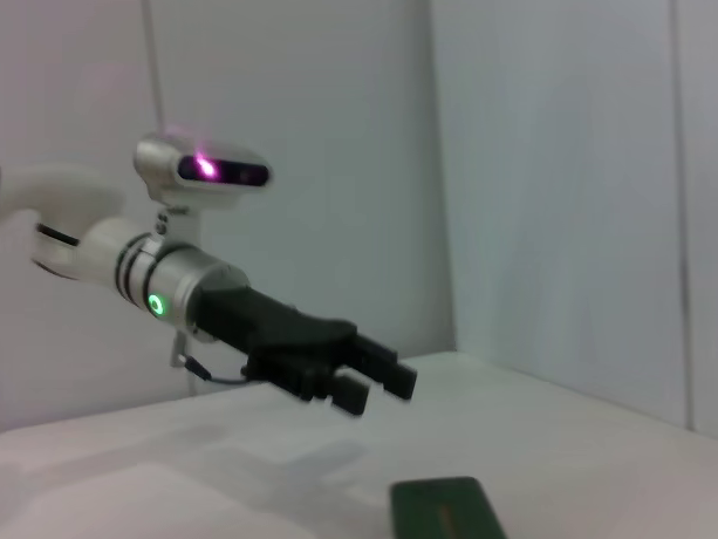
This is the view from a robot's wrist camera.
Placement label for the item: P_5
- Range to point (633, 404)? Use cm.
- 73.6 cm
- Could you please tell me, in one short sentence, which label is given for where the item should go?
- The item should go to P_5.
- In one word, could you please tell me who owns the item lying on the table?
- Unknown
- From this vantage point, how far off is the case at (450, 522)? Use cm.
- 47.5 cm
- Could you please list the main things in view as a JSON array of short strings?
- ["white robot arm", "black gripper", "camera on the arm", "dark green object", "white table", "pale wall panels"]
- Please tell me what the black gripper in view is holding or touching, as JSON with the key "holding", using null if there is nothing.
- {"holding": null}
